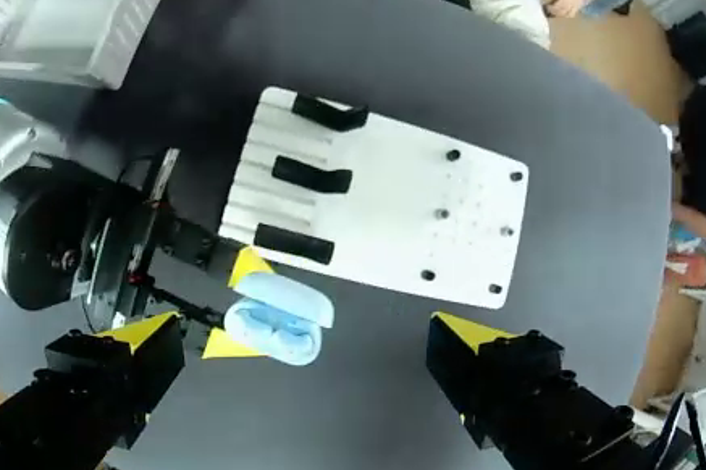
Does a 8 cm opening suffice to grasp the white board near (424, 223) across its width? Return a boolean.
false
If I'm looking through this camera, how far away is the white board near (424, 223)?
It's 316 mm away.
